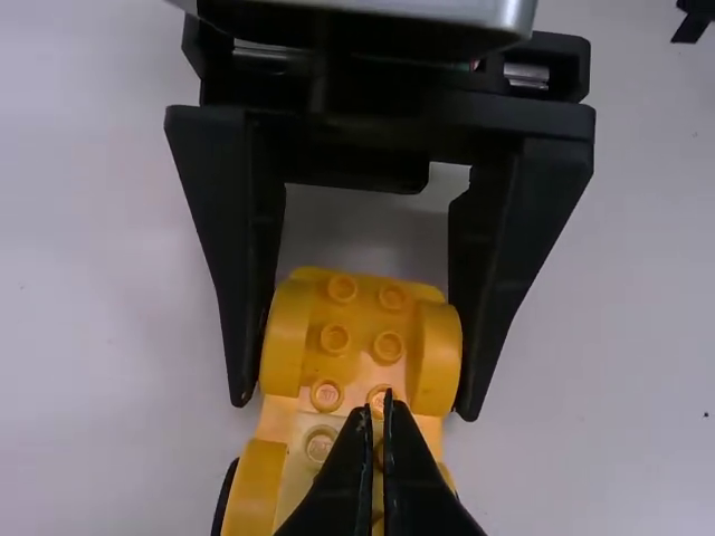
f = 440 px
Pixel [334, 472] nearer to the lens than pixel [101, 175]?

yes

With pixel [229, 298] as zero, what's the depth of pixel [665, 202]?

Close to 85 millimeters.

What depth would a depth sensor at the camera report for pixel [402, 352]?

Approximately 126 millimeters.

